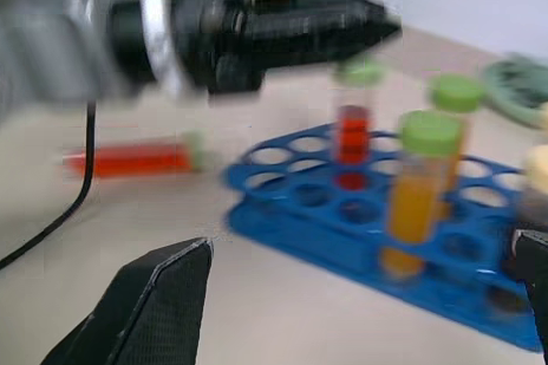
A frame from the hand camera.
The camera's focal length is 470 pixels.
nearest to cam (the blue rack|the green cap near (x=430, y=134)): the green cap
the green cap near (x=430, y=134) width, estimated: 3.0 cm
